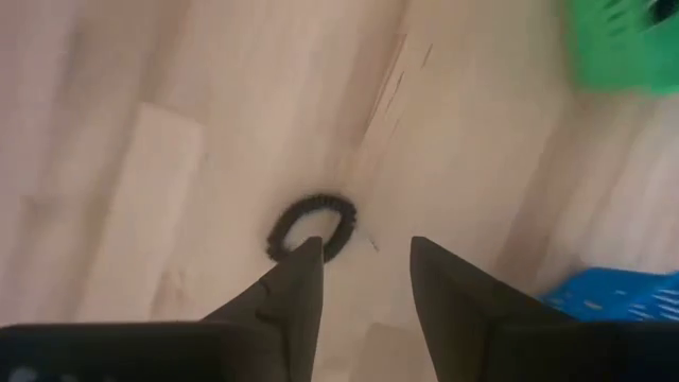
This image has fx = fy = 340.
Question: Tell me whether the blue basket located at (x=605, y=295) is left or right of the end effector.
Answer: Right.

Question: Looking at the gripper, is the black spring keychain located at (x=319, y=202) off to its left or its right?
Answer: Left.

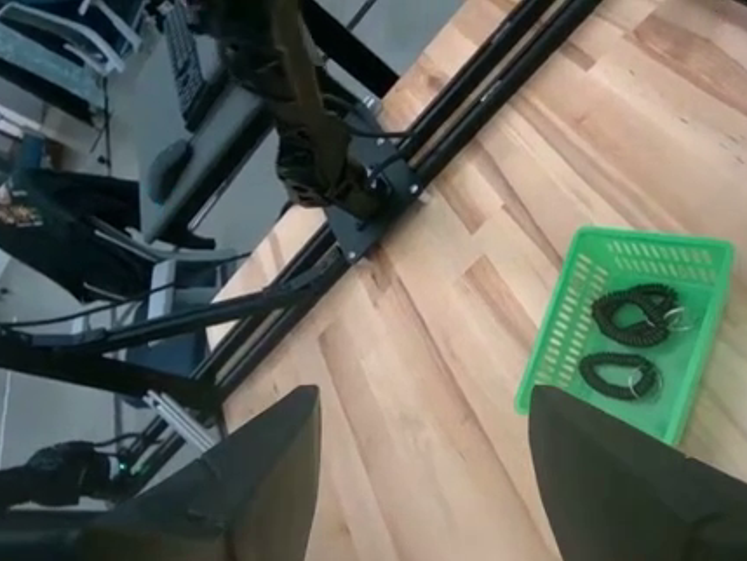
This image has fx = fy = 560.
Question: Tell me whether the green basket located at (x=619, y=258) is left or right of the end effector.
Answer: Right.

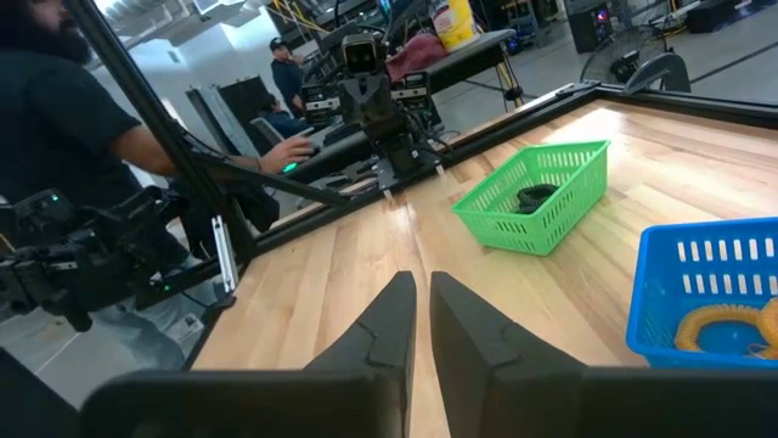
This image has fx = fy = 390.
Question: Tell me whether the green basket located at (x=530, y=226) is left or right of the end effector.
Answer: Right.

